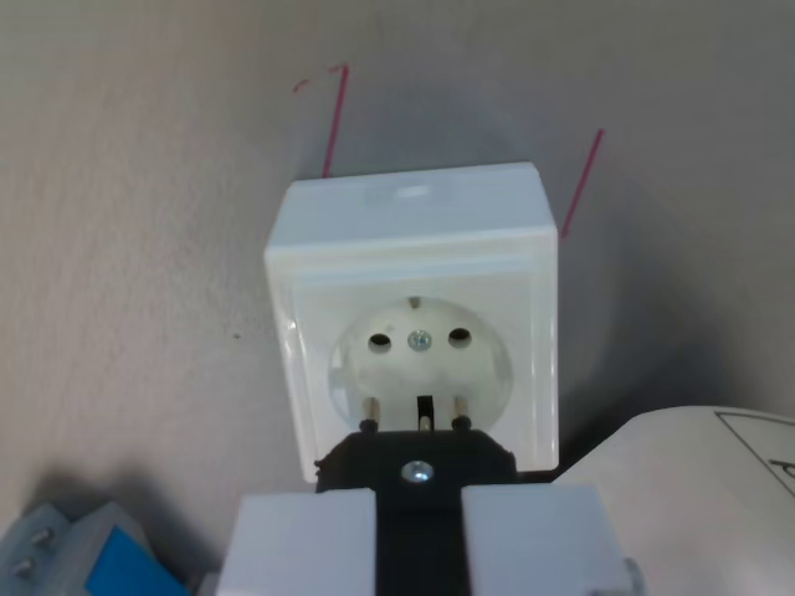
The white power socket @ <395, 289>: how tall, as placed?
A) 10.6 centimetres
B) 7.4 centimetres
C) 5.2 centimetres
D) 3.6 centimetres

C

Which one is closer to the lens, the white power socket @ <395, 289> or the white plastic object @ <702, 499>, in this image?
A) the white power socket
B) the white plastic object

A

